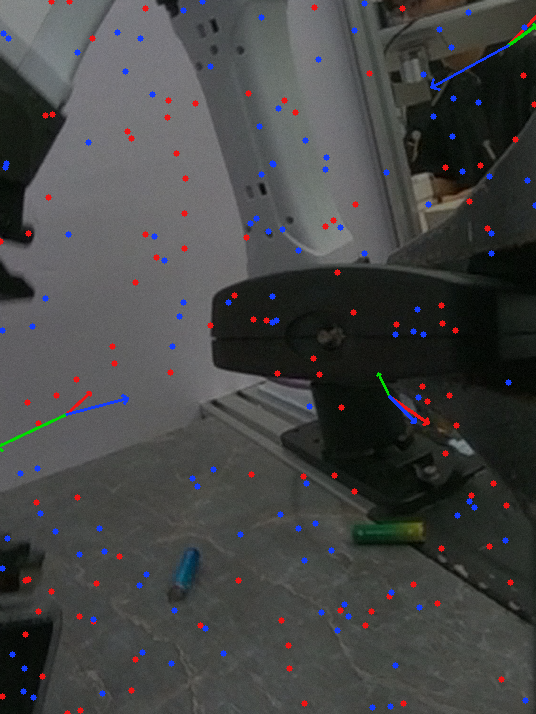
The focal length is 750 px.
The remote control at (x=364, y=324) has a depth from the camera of 8.6cm.
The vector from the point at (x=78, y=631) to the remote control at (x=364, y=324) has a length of 39.9cm.
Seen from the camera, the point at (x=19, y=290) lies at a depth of 31.1cm.
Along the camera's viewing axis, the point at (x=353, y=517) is 47.9cm out.
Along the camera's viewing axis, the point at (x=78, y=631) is 43.3cm out.
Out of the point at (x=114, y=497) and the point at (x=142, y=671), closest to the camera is the point at (x=142, y=671).
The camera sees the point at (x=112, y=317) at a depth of 77.7cm.
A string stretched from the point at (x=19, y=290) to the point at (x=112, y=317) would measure 47.0cm.
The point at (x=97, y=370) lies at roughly 77.4cm from the camera.
